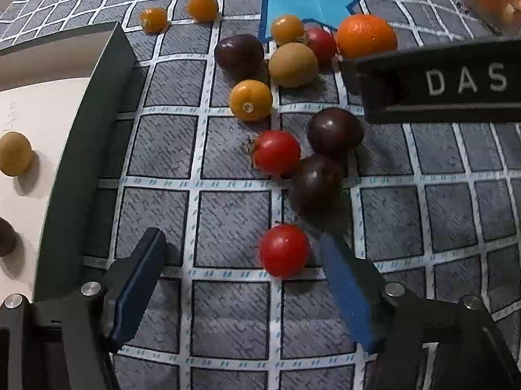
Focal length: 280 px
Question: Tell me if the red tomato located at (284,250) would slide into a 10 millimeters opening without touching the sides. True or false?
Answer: False

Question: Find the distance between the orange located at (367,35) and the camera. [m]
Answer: 0.141 meters

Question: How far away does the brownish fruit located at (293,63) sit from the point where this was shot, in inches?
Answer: 5.7 inches

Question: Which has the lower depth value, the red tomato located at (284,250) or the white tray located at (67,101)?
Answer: The red tomato

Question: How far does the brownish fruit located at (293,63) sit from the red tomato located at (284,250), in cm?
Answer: 9.6 centimeters

